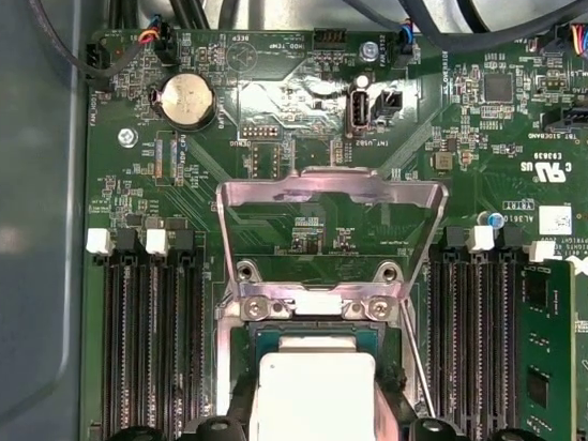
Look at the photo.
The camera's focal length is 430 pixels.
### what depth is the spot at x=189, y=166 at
0.166 meters

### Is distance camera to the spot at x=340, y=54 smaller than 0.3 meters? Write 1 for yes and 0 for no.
1

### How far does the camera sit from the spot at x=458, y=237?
0.149 meters

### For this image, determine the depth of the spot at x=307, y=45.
0.168 meters

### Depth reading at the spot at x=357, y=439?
0.150 meters

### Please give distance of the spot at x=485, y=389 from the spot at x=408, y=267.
0.055 meters

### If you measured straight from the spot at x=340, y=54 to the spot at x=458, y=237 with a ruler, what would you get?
0.085 meters

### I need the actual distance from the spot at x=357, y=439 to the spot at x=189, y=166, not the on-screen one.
0.118 meters

